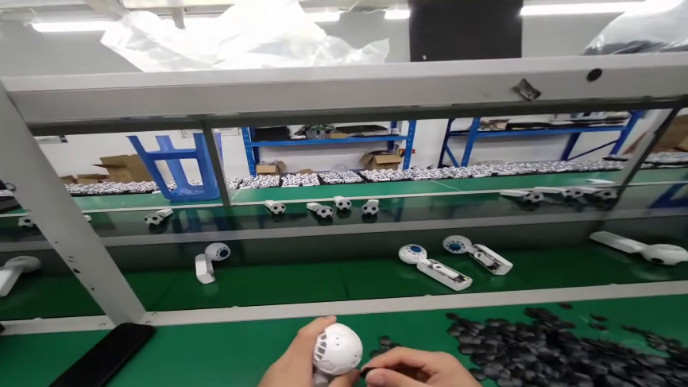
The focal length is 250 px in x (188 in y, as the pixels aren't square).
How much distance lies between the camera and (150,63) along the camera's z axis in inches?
11.72

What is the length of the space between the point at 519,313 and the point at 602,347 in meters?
0.105

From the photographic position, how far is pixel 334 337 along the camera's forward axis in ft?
0.822

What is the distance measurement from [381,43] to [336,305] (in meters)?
0.616

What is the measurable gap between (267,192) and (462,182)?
1832 mm

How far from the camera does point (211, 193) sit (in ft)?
3.873

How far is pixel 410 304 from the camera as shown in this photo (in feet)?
1.589

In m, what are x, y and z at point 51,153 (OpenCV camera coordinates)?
(-3.712, -0.700, 2.704)

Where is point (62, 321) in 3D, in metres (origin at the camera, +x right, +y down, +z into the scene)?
(-0.559, 0.335, 0.369)

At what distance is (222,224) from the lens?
125.9cm

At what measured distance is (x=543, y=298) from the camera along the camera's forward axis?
1.746 ft

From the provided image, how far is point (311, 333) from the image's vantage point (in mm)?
252

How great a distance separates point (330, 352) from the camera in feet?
0.774

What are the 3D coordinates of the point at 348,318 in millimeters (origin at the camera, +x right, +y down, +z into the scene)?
(10, 310, 434)

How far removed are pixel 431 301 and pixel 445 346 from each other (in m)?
0.121

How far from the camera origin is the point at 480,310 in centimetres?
48.0
